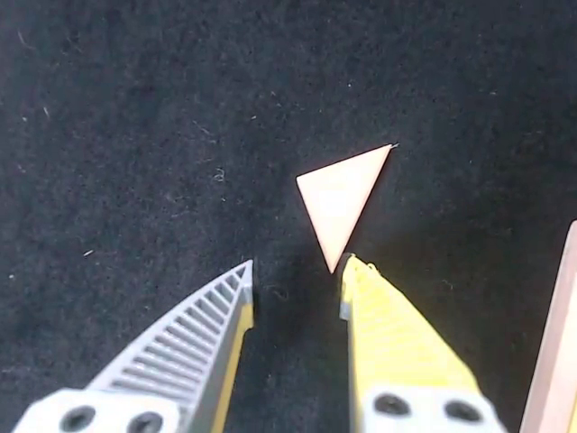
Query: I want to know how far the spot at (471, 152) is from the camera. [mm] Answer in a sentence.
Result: The depth is 151 mm.
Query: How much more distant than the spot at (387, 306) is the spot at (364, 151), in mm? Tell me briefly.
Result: Looks like 46 mm.
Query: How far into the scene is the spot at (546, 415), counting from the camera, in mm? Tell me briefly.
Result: 144 mm or so.
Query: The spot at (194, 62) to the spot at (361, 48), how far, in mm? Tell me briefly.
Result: Around 62 mm.
